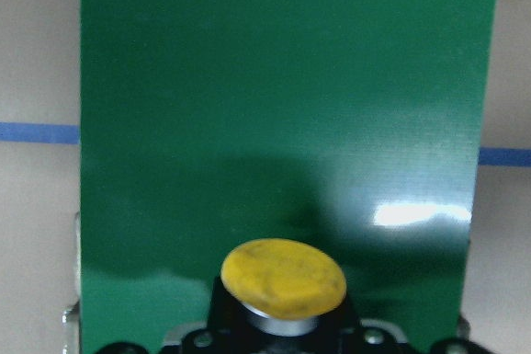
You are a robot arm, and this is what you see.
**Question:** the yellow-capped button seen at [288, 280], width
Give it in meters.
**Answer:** About 0.039 m, judging by the image.

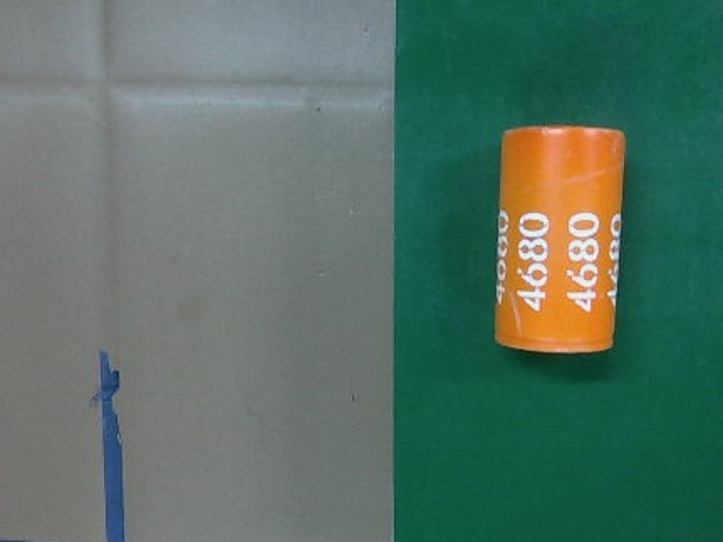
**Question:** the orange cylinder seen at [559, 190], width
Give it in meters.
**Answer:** About 0.047 m, judging by the image.

